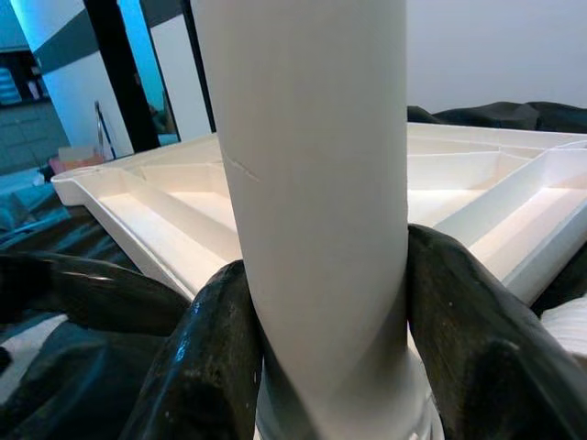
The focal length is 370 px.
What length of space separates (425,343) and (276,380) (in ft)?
0.107

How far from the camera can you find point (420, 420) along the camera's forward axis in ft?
0.289

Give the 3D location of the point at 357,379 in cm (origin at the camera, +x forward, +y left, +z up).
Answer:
(7.7, -1.3, -3.5)

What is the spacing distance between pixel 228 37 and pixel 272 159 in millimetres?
21

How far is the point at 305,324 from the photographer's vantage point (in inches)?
2.81

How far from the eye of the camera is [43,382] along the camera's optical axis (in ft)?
0.510

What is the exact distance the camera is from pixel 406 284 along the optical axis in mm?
80

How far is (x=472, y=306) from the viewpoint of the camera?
0.199ft

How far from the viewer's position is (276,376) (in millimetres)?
80

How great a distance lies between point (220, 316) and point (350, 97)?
0.147ft

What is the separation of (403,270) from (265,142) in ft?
0.129

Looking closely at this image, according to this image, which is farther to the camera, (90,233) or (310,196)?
(90,233)

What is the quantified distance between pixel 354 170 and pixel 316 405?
0.051 meters

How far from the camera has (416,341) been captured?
7.7 cm

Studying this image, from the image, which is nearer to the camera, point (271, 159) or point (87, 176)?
point (271, 159)

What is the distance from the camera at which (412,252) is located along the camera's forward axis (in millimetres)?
78

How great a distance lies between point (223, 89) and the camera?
0.214 feet

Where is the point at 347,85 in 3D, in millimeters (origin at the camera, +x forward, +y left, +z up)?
(61, -9, 21)

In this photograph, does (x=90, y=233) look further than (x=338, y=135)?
Yes

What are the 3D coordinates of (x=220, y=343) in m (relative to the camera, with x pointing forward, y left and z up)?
(0.063, 0.012, -0.022)

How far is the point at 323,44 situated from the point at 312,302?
1.76 inches
